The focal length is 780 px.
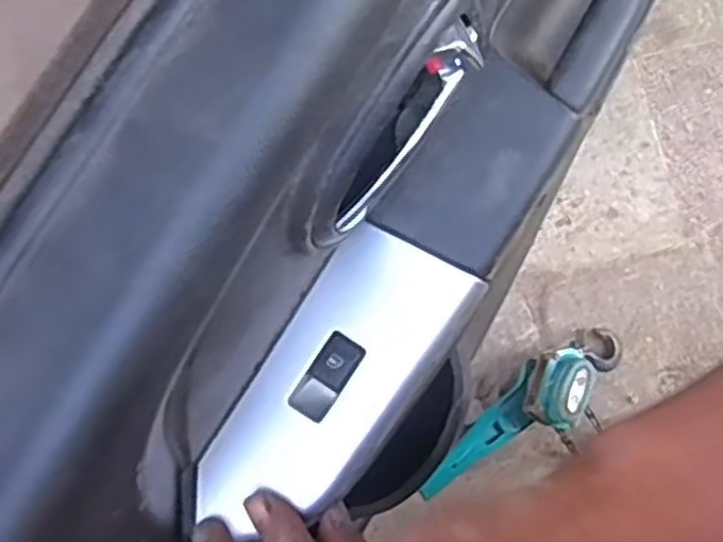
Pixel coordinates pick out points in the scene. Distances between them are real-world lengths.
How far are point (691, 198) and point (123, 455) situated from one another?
128.0cm

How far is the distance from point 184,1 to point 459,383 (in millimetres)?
385

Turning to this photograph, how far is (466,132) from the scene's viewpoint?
40.1 centimetres

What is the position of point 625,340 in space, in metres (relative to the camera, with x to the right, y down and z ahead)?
(0.481, 0.128, 1.369)

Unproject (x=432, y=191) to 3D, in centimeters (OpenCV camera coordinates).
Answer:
(3.8, -4.1, 40.5)

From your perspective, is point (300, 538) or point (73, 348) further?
point (300, 538)

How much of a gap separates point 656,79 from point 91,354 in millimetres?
1361

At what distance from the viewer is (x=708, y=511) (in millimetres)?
266

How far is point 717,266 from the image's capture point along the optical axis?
1.35 m

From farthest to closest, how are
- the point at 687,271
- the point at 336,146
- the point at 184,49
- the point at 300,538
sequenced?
the point at 687,271 → the point at 300,538 → the point at 336,146 → the point at 184,49

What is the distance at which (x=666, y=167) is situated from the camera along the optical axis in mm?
1387

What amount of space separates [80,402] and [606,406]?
3.895 ft

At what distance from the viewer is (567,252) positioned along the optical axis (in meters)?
1.41

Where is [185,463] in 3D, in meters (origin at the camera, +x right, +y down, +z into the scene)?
(-0.078, 0.091, 0.410)

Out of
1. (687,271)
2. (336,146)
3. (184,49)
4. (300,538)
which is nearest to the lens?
(184,49)

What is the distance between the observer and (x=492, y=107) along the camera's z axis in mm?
401

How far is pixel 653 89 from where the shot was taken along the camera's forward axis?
4.642 feet

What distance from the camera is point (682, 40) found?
1.41 m

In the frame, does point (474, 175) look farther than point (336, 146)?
Yes

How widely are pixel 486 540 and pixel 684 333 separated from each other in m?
1.23

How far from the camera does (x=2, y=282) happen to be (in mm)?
292

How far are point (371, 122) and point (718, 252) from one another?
3.990 ft

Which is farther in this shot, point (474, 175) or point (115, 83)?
point (474, 175)
